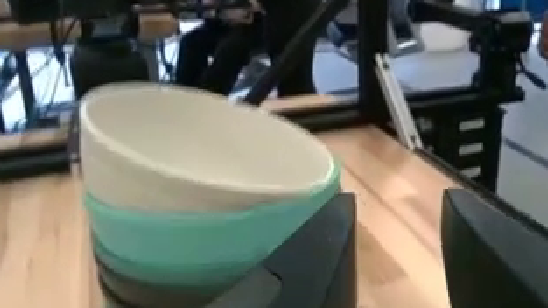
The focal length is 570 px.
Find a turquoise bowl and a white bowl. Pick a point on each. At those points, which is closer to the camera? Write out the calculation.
Turquoise bowl: pixel (184, 249), depth: about 27.6 cm
White bowl: pixel (188, 153), depth: about 37.6 cm
Compare the depths: 27.6 < 37.6
Answer: turquoise bowl
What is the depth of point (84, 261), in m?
0.52
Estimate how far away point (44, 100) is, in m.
3.05
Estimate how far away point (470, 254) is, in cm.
8.6
